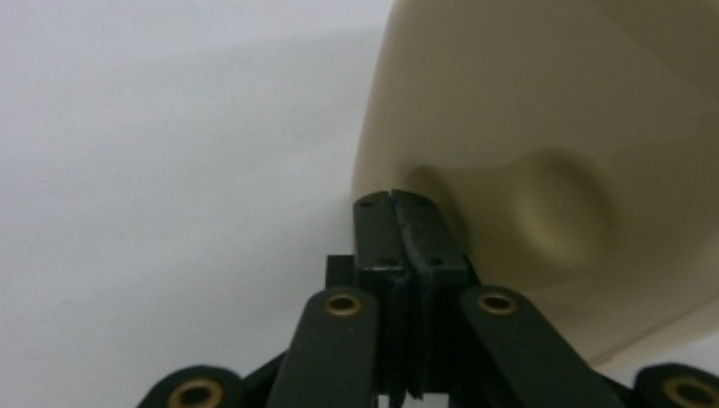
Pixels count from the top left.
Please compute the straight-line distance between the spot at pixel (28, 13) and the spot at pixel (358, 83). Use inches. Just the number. 5.6
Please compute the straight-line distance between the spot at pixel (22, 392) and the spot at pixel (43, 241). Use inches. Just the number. 1.7
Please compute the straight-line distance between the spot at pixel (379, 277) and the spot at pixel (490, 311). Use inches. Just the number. 0.8
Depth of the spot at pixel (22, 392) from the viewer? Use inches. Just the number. 4.6
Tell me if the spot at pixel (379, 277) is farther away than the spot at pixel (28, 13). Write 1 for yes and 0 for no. 0
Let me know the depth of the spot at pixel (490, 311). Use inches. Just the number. 2.8
